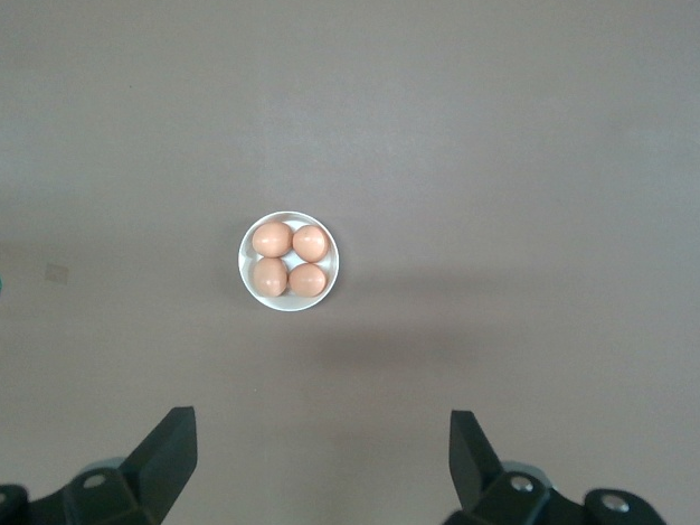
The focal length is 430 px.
1. How far is the surface at (191, 308) from me, looking through this camera? Use millimetres. Return JSON.
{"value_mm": 572}
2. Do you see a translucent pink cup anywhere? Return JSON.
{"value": false}
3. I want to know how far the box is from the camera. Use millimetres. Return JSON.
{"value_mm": null}
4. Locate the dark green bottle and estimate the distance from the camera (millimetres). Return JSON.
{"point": null, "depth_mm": null}
5. From this vantage point, how far off is the surface at (68, 146)? Use millimetres. Return JSON.
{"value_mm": 547}
6. What's the range from the camera to the bowl? Use millimetres. Return JSON.
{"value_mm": 525}
